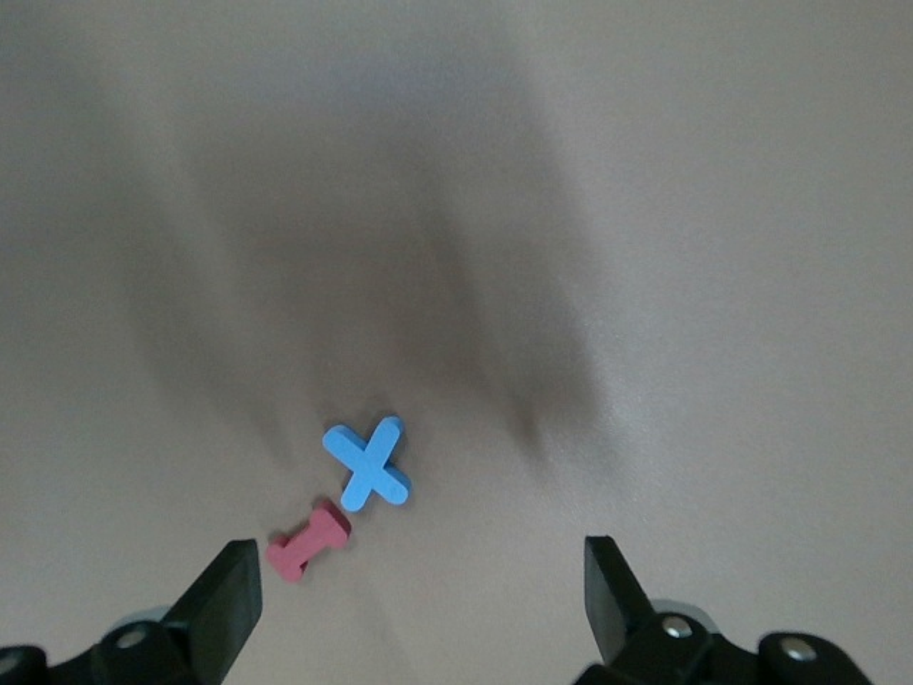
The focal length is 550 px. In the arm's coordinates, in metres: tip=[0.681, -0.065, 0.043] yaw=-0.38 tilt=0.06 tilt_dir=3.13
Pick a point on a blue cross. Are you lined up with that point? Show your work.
Blue cross: pixel (363, 457)
Going straight down, the gripper lands at: (436, 487)
Offset right in the picture ≈ -0.026 m
Offset up in the picture ≈ 0.013 m
Picture right, in the arm's axes = (cos(yaw), sin(yaw)) = (cos(-0.38), sin(-0.38)) = (0.929, -0.371)
Picture up, in the arm's axes = (-sin(yaw), cos(yaw)) = (0.371, 0.929)
Move = offset right * picture right + offset up * picture up = -0.026 * (0.929, -0.371) + 0.013 * (0.371, 0.929) = (-0.019, 0.022) m
Target = tip + move = (0.681, -0.065) + (-0.019, 0.022) = (0.662, -0.043) m
Distance to move = sqrt((-0.019)^2 + 0.022^2) = 0.029 m
Lined up (within 0.02 m)? 0.029 >= 0.02, so no
